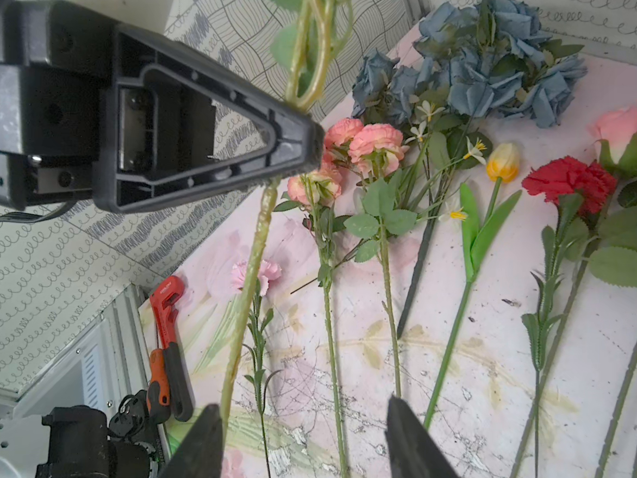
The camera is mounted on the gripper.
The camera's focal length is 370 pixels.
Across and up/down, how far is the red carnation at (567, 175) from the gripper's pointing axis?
24.4 centimeters to the right, then 3.3 centimeters down.

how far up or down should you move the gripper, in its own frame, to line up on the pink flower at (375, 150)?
5.6 centimeters down.

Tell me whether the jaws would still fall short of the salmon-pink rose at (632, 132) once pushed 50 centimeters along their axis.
No.

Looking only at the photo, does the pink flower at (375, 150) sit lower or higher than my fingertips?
Higher.

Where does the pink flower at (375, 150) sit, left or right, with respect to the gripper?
Right.

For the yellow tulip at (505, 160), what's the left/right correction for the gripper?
22.4 centimeters to the right.

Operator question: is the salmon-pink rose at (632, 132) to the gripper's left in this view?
No.

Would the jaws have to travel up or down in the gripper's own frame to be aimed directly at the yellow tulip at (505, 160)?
Down.

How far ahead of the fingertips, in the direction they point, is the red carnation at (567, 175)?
25.4 centimeters.

